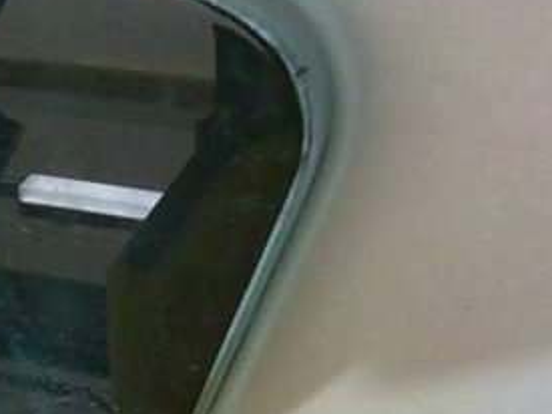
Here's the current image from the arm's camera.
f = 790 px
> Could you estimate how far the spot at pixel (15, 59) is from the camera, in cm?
roughly 7.9 centimetres
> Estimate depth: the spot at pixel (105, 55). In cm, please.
roughly 7.8 centimetres
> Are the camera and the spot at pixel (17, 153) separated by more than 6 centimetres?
yes
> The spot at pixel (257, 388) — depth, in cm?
roughly 9.1 centimetres
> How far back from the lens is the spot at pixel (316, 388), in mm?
roughly 90 millimetres
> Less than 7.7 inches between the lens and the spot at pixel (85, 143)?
yes
